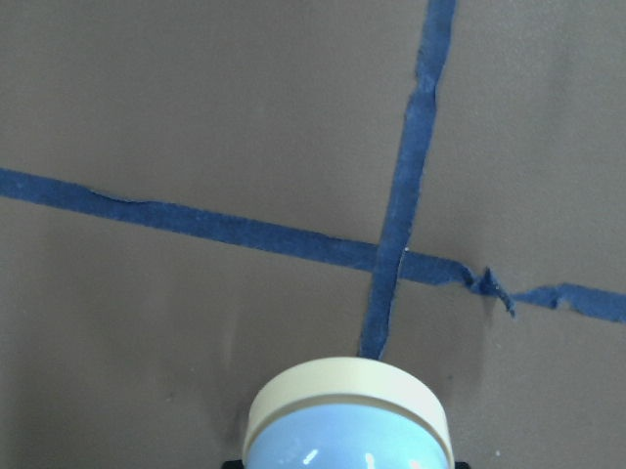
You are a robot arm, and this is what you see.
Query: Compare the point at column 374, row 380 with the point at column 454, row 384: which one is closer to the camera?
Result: point at column 374, row 380
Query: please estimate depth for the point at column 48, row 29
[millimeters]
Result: 159
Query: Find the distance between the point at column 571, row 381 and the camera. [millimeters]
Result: 160
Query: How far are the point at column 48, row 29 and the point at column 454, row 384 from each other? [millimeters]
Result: 191
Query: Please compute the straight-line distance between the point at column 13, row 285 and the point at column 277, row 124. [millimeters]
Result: 115
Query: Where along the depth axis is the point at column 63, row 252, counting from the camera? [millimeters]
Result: 166
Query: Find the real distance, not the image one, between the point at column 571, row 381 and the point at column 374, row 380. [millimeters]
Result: 82
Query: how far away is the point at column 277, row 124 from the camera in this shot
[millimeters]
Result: 158
